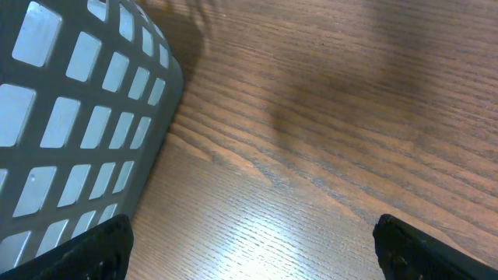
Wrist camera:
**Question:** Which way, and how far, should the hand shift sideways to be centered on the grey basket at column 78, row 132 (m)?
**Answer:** left: 0.086 meters

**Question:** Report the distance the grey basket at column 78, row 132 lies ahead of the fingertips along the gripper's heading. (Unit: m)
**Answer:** roughly 0.045 meters

